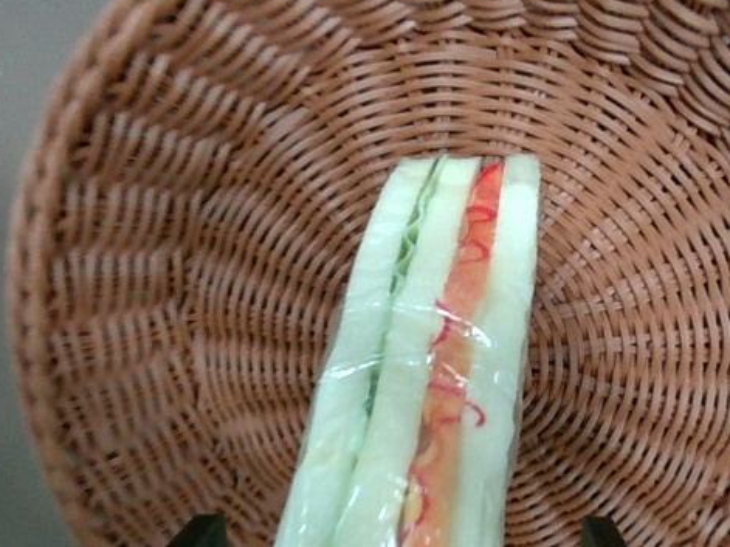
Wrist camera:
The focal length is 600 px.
To push the basket at x=729, y=262 off the farther of the photo's left and right edges, which side of it do I poke, right or left? right
To move the basket at x=729, y=262 farther from the middle of the picture, which way would it have to go, right or left? right
